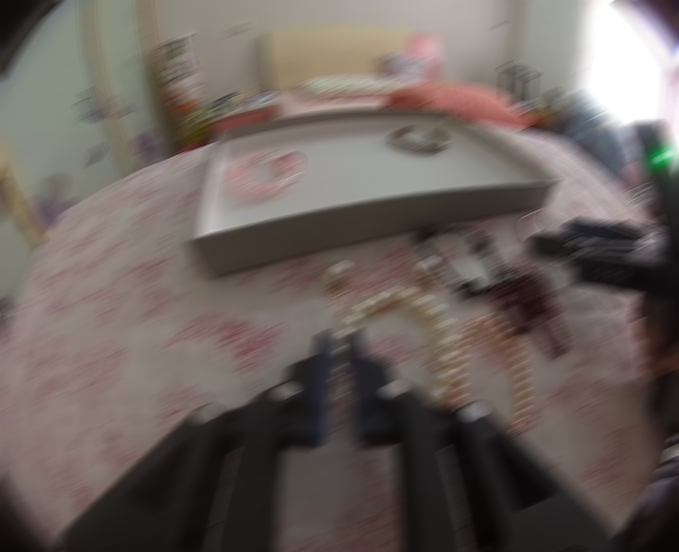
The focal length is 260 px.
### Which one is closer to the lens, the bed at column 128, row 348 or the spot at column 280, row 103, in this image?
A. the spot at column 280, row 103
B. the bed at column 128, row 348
B.

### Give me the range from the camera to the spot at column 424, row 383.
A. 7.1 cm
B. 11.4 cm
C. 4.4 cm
B.

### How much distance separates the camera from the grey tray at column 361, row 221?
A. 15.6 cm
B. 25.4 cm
A.

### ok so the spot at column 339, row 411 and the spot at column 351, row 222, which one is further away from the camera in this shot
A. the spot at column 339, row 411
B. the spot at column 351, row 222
B.

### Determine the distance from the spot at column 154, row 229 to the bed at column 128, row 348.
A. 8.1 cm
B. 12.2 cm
B.

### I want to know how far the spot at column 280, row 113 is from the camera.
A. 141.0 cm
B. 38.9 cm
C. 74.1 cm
A.

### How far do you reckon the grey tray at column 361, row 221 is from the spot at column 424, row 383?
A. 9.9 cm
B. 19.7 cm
A.

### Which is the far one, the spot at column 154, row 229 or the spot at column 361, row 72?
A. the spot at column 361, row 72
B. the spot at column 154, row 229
A.

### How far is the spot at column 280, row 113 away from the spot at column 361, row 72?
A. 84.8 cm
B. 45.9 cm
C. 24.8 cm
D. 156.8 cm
A.

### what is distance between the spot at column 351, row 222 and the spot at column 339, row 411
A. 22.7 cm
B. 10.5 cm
B.

